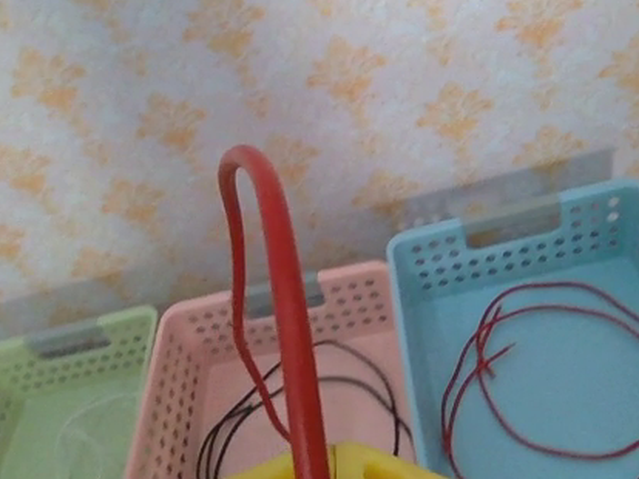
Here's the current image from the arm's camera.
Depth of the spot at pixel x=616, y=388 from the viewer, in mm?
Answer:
442 mm.
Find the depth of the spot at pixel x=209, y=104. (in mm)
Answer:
468 mm.
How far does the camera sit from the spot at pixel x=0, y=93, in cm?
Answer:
46.0 cm.
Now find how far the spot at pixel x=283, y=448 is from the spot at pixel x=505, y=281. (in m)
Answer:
0.241 m.
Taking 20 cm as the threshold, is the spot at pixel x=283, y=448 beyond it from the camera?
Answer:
Yes.
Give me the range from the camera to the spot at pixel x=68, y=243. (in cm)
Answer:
56.9 cm.
